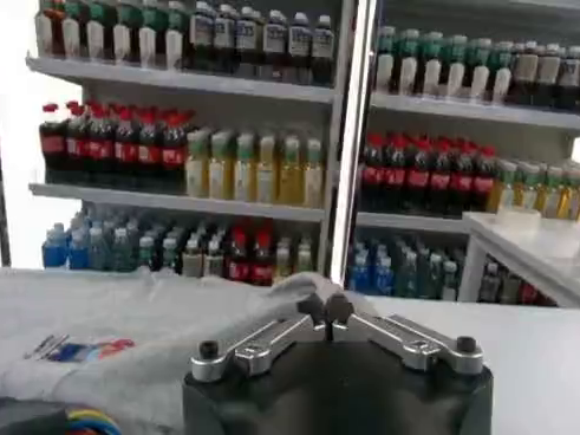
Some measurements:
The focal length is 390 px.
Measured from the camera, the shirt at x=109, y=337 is 351 millimetres away.
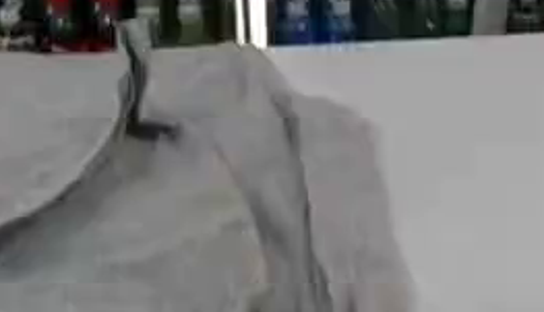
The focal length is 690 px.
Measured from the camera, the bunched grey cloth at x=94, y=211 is 296 millimetres away.
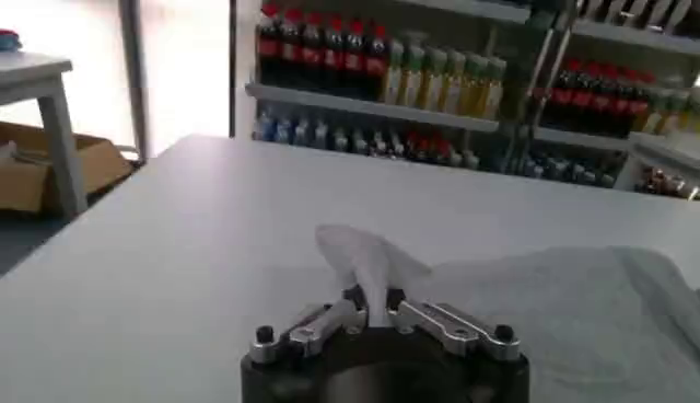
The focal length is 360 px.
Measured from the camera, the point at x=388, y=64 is 1212 millimetres away.
